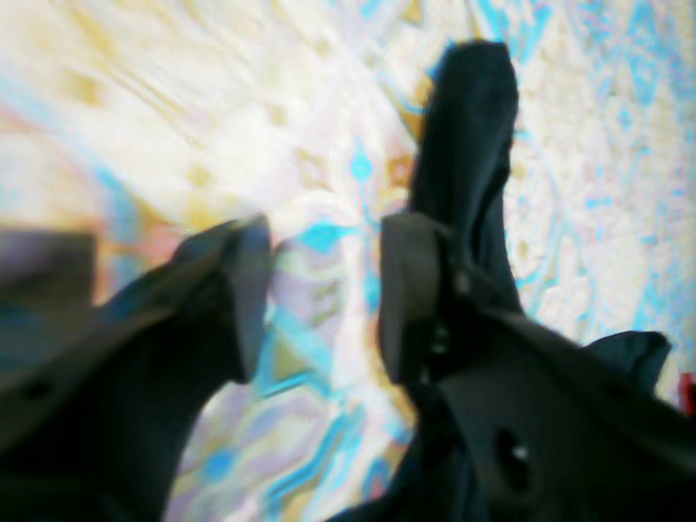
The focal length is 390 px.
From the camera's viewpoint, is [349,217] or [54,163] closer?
[54,163]

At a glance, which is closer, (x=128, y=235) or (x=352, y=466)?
(x=128, y=235)

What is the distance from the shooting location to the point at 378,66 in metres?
0.160

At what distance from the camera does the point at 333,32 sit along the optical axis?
0.475ft

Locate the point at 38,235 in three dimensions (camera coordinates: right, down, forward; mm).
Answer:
(-70, -6, 86)

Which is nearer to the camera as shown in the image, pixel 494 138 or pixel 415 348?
pixel 415 348

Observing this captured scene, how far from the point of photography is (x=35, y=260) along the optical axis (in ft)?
0.282

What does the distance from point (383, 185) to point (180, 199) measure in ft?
0.270

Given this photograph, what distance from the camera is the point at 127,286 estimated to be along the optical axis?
98 mm

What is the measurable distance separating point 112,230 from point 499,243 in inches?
6.76

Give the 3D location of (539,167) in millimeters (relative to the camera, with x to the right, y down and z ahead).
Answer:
(124, -60, 259)

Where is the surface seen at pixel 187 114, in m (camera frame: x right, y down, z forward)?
(-0.045, -0.041, 0.109)

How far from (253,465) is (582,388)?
0.328 ft

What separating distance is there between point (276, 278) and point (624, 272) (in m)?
0.388

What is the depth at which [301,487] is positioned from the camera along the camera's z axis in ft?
0.436

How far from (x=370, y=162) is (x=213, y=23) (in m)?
0.071

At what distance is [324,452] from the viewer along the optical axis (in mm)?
140

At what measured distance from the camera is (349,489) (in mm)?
147

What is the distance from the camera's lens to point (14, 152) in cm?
8.4

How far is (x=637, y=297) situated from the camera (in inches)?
16.35

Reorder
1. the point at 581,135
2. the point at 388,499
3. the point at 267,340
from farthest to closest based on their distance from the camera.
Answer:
the point at 581,135 > the point at 388,499 > the point at 267,340

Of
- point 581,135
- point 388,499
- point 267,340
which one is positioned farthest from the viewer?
point 581,135

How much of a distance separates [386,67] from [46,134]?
4.88 inches
